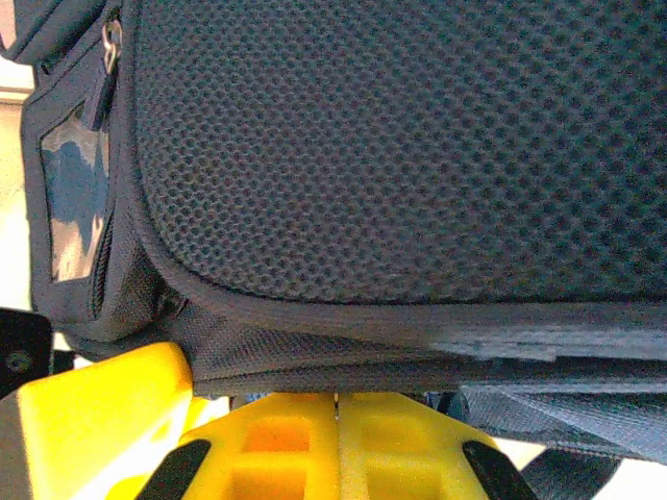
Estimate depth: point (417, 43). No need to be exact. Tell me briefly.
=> Along the camera's viewing axis, point (417, 43) is 6 cm out.
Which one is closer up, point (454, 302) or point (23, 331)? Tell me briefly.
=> Of point (454, 302) and point (23, 331), the camera is closer to point (454, 302).
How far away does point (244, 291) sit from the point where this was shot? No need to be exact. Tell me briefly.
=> Point (244, 291) lies at roughly 7 cm from the camera.
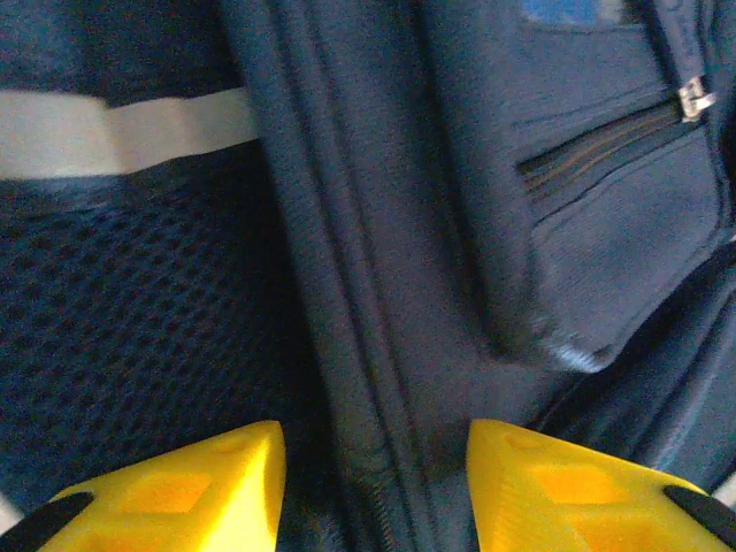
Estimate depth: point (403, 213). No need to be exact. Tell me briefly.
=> Along the camera's viewing axis, point (403, 213) is 8 cm out.
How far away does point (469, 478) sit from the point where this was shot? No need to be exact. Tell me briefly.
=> Point (469, 478) lies at roughly 9 cm from the camera.
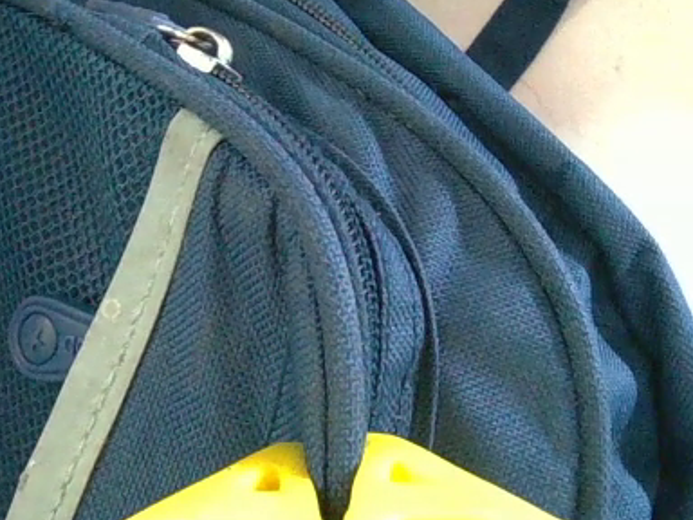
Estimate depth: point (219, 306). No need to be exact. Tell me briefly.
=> Along the camera's viewing axis, point (219, 306) is 11 cm out.
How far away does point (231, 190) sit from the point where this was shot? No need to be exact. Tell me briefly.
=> Point (231, 190) lies at roughly 10 cm from the camera.
